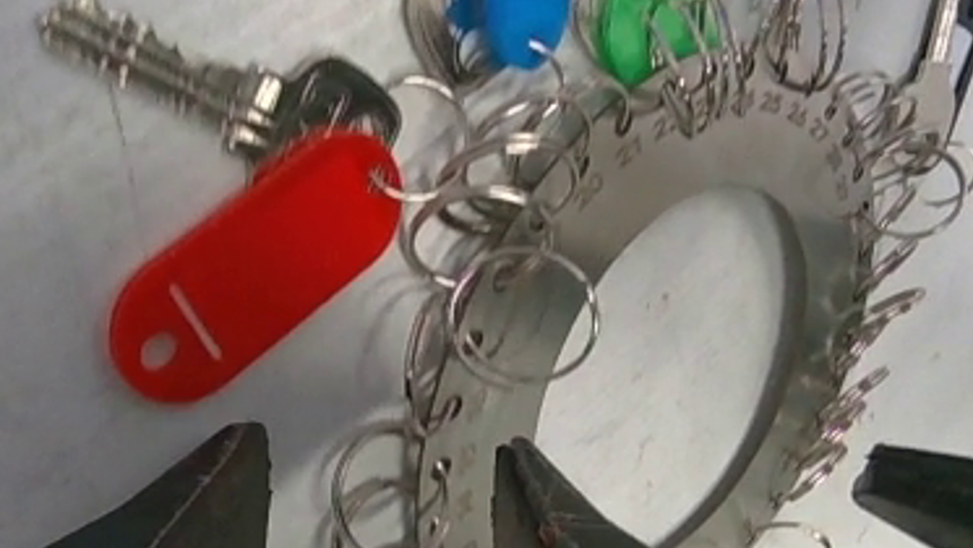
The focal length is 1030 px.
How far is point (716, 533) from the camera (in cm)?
24.6
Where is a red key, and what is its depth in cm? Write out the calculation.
Pixel: (262, 264)
Edges: (122, 375), (390, 160)
Apparent span = sqrt((390 - 122)^2 + (375 - 160)^2) = 344 px
True span: about 4.8 cm
Depth = focal length * true span / apparent span = 1030 * 4.8 / 344 = 14.4 cm
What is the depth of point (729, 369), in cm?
23.1
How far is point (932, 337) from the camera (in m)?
0.297
